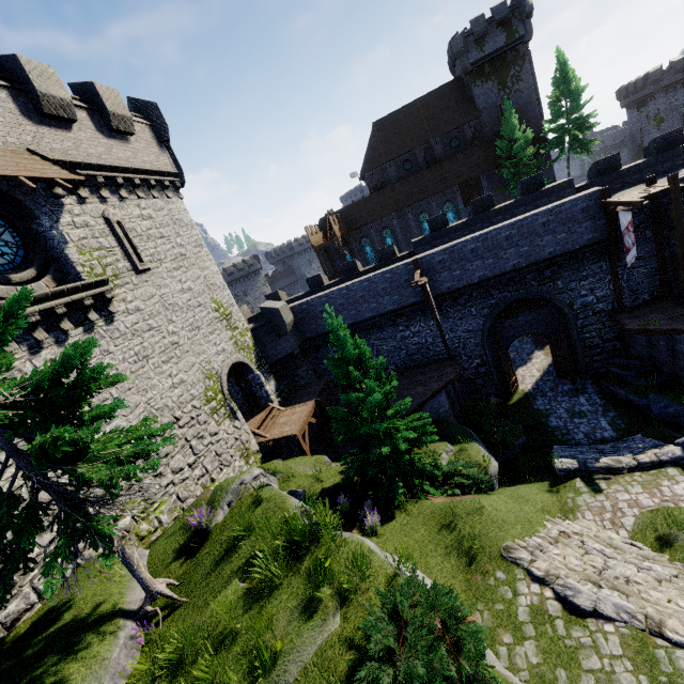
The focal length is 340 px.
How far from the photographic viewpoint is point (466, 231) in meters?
22.8

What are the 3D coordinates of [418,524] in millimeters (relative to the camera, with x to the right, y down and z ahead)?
(2482, 5919, 11109)

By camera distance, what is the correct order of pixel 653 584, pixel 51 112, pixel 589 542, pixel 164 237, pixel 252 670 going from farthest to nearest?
pixel 164 237, pixel 51 112, pixel 589 542, pixel 653 584, pixel 252 670

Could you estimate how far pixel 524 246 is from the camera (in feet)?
62.8

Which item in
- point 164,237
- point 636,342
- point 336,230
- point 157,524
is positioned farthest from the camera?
point 336,230

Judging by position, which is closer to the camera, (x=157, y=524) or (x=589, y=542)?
(x=589, y=542)

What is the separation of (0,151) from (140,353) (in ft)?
24.7

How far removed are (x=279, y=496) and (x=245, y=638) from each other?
3.66 m

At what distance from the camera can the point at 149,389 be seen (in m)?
13.5

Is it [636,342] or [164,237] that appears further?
[636,342]

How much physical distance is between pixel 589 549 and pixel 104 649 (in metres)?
11.8

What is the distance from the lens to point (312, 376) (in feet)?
82.8

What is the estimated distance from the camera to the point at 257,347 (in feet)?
69.5

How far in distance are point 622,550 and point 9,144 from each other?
72.9 ft

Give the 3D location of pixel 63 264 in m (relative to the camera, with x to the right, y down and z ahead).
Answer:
(-9.85, -2.74, 12.09)

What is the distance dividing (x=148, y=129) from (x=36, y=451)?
57.4 feet

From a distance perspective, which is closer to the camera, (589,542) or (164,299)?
(589,542)

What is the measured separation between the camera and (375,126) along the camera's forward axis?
4512cm

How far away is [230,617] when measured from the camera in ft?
22.3

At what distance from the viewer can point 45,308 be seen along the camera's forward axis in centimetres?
1056

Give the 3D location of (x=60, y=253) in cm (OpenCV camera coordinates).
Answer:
(-984, -308, 1195)

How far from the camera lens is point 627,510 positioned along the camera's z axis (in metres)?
10.9

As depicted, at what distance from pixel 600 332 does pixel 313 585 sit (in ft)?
71.0
